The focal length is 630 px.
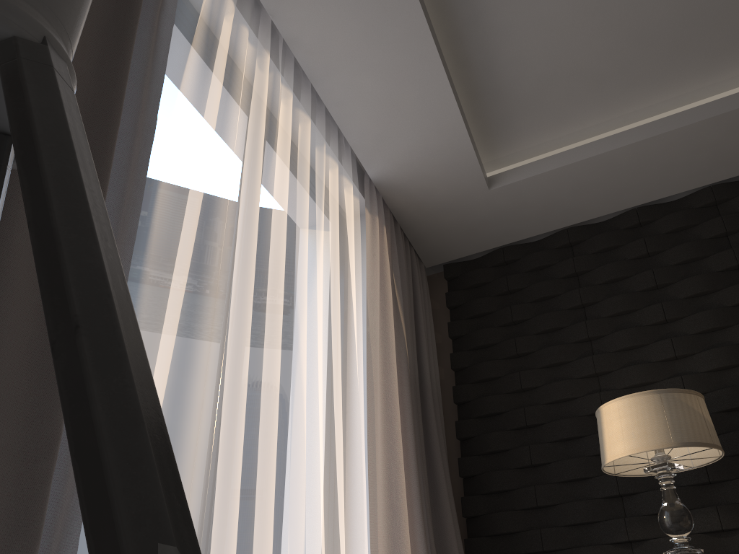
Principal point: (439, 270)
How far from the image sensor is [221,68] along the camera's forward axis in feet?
6.26

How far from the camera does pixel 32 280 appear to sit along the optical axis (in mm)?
981

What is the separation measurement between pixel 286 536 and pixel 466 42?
2.05m

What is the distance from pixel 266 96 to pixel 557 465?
2173 millimetres

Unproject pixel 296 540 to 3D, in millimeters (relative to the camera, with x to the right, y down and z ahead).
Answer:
(-406, 769, 1808)

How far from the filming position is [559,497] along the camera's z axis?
307 centimetres

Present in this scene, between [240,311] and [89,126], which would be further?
[240,311]

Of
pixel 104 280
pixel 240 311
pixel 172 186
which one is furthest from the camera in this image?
pixel 240 311

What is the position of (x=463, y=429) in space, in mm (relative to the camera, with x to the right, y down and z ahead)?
(130, 857, 3425)

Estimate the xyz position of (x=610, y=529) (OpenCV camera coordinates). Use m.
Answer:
(0.78, 1.18, 2.90)

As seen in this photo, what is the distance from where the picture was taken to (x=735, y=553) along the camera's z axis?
2.68 m

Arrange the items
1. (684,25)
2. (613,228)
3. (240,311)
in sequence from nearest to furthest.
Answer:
(240,311) → (684,25) → (613,228)

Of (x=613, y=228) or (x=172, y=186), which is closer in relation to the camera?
(x=172, y=186)

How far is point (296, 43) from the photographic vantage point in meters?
2.47

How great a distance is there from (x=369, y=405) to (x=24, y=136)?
2423 mm

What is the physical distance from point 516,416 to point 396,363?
783 mm

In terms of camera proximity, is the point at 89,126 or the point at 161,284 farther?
the point at 161,284

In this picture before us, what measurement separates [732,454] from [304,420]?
1.95m

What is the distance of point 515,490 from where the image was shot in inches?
125

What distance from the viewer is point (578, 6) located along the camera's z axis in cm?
262

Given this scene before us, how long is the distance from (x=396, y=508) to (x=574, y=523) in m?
0.93

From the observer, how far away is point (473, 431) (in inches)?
134

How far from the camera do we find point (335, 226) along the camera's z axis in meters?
2.65
